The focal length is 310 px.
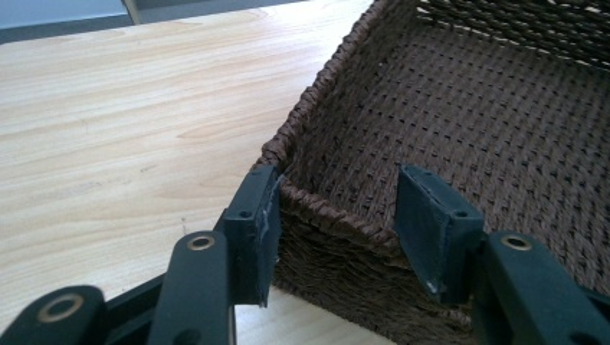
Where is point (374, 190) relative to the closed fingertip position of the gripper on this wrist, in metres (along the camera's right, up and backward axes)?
(0.045, -0.008, -0.132)

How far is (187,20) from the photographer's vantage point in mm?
367

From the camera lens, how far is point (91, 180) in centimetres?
24.1

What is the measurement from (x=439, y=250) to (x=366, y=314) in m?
0.125

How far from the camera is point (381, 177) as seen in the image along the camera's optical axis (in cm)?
25.1

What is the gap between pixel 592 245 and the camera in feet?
0.766

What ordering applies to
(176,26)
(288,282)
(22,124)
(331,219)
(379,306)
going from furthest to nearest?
(176,26) > (22,124) > (288,282) > (379,306) > (331,219)

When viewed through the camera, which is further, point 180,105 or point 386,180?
point 180,105

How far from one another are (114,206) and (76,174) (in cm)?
4.5

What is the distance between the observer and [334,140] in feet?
0.823

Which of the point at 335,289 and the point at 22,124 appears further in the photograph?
the point at 22,124

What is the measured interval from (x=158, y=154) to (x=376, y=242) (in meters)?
0.213

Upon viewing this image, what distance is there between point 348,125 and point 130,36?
0.873 ft

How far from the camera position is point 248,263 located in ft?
0.249

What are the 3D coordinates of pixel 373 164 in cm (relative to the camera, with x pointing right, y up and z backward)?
(5.7, 0.6, -25.8)

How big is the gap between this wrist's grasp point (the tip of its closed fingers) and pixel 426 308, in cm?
7.6

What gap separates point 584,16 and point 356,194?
0.313m

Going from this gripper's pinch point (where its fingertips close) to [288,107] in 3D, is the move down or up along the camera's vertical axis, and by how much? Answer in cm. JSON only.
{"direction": "up", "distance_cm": 6.9}

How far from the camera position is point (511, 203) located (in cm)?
24.9

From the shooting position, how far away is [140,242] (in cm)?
21.7

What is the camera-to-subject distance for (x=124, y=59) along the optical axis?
32.1 cm

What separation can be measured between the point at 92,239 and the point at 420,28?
394 mm

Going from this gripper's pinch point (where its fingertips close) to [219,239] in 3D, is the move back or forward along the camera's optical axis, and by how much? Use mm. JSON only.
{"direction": "back", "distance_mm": 41}

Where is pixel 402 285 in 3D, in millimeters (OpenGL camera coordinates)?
(42, -48, -132)

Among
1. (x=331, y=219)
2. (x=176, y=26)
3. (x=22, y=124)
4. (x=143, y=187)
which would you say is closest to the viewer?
(x=331, y=219)

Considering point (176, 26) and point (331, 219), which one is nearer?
point (331, 219)

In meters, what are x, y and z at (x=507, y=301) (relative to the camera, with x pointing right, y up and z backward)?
(0.038, -0.024, -0.057)
